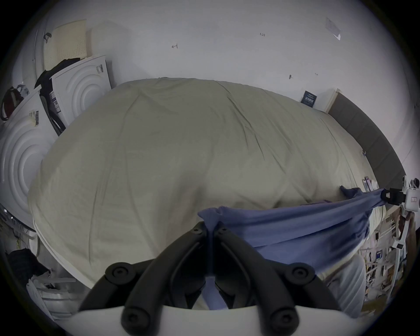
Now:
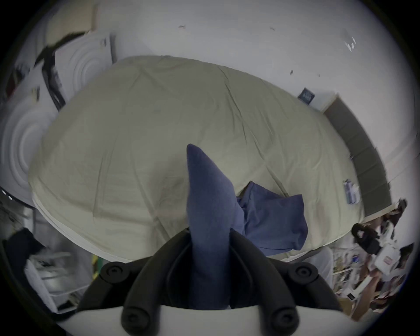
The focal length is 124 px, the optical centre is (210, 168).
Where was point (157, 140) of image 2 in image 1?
[159, 163]
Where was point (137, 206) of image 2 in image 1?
[139, 247]
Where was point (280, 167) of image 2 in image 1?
[305, 178]
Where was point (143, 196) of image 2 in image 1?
[145, 234]
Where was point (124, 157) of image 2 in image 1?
[121, 186]
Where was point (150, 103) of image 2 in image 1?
[149, 123]
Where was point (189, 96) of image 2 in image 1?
[191, 113]
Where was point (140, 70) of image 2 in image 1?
[138, 92]
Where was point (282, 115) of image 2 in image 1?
[291, 122]
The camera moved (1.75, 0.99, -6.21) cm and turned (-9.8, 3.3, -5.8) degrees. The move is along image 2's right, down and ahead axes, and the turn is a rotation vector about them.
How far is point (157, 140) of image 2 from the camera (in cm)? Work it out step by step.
Same point in image 1: (159, 163)
Lens distortion: small
Without the rotation = (159, 163) rotated by (9.8, -3.3, 5.8) degrees = (151, 135)
Parallax in x = 151 - 157 = -6 px, too small to triangulate
Depth by eye ~ 32.1 cm
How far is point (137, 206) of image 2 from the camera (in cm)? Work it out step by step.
Same point in image 1: (139, 247)
Lens distortion: too large to triangulate
Depth by eye ~ 24.1 cm
